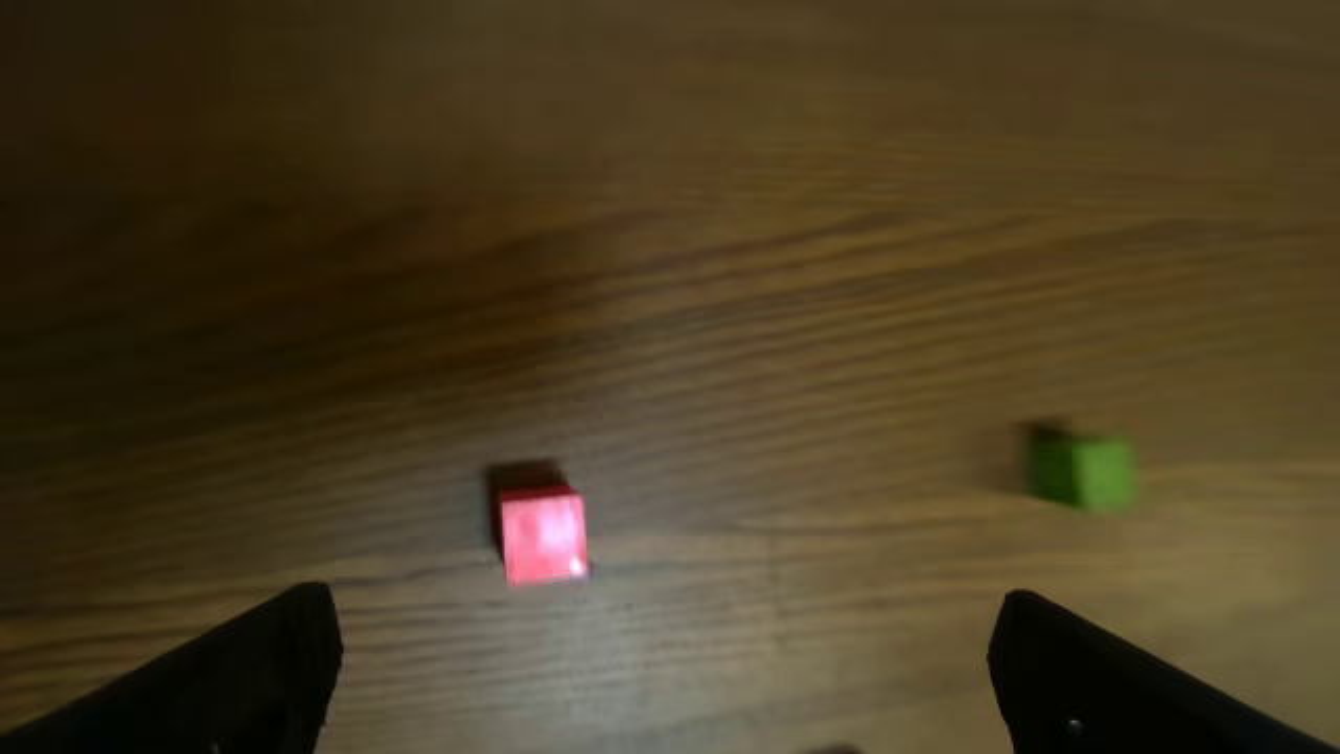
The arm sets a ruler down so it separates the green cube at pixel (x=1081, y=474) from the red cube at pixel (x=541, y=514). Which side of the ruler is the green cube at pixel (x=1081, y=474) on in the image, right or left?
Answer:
right
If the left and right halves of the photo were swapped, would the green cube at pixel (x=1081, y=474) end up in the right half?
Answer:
no
